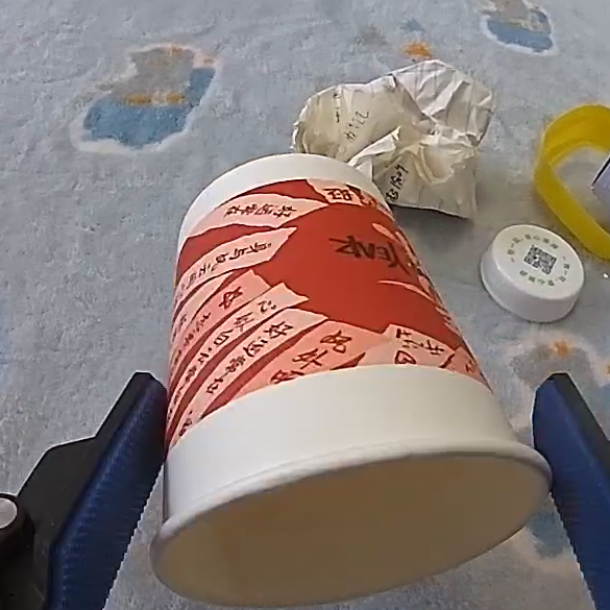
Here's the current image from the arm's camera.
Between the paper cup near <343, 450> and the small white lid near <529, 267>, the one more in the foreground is the paper cup.
